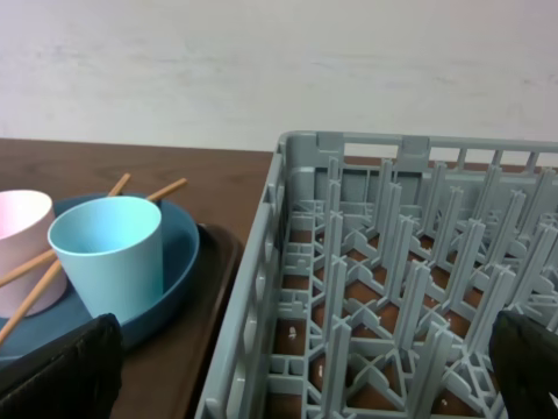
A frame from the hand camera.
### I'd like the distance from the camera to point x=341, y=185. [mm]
approx. 433 mm

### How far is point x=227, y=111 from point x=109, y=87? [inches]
approx. 7.4 in

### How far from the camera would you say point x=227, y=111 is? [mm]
approx. 594 mm

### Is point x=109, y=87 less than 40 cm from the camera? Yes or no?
no

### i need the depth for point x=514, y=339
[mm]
approx. 83 mm

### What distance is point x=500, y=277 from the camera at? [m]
approx. 0.230 m

